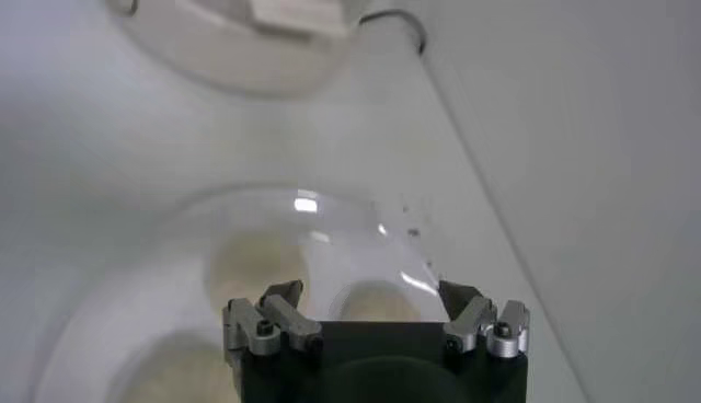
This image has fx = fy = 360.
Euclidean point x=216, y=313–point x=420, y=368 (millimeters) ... 193
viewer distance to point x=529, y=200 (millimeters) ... 454
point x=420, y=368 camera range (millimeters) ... 132
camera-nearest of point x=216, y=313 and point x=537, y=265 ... point x=216, y=313
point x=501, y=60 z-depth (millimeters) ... 482
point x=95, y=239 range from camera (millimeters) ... 264
